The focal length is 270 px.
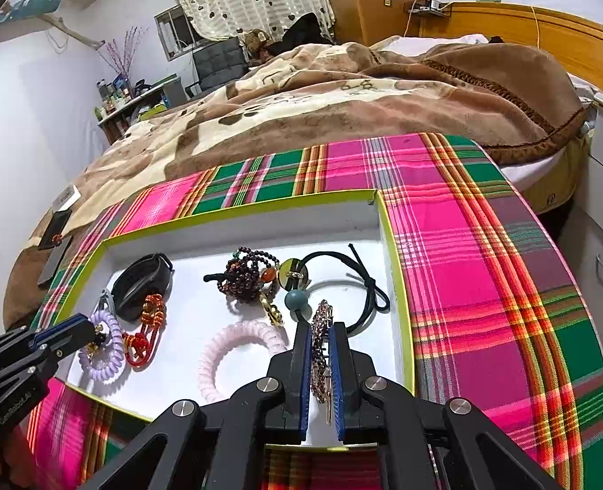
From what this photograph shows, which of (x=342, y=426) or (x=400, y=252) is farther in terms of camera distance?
(x=400, y=252)

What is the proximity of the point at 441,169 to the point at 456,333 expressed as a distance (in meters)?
0.17

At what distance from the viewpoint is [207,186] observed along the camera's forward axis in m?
0.32

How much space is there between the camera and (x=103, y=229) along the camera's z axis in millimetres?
341

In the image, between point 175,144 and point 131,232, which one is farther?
point 175,144

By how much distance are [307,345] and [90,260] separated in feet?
0.85

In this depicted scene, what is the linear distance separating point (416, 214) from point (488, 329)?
105 millimetres

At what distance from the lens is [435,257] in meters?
0.16

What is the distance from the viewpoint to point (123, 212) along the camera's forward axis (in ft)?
1.17

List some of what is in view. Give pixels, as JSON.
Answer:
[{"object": "beaded bracelet", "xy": [320, 350]}]

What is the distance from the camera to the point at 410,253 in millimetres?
171

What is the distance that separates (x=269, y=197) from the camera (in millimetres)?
261

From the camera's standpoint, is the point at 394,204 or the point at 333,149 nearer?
the point at 394,204

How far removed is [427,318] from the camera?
0.14 m

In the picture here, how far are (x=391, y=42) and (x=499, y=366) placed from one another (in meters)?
1.78

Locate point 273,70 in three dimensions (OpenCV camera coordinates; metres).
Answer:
(-0.142, -0.827, 1.092)

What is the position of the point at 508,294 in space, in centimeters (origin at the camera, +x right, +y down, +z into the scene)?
(12.5, 2.8, 12.8)

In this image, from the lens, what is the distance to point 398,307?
120 millimetres
